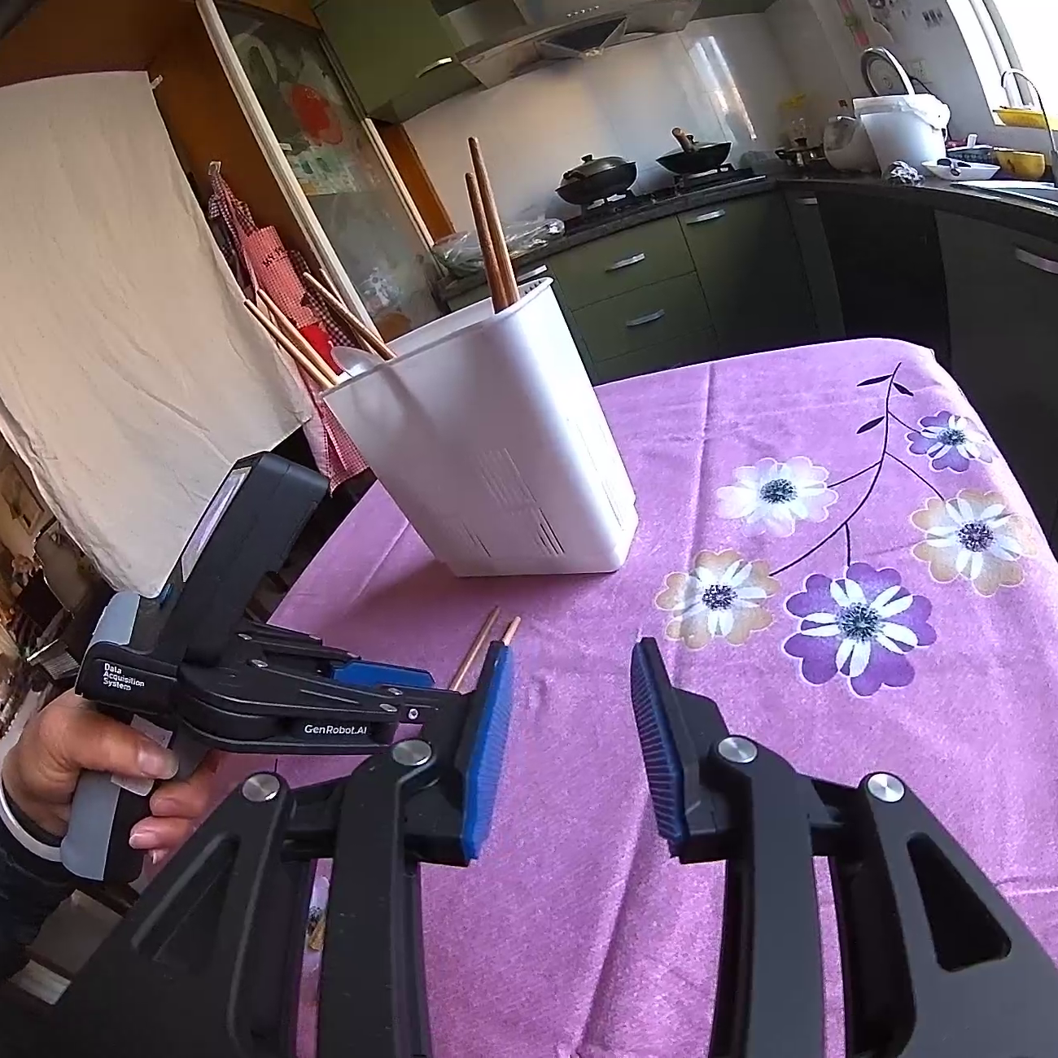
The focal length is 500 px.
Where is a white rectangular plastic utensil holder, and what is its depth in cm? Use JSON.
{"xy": [481, 427], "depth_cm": 23.6}
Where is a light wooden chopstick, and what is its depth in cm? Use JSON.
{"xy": [318, 373], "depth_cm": 25.8}
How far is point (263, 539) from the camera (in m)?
0.148
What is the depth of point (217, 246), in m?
0.956
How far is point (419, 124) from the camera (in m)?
1.590
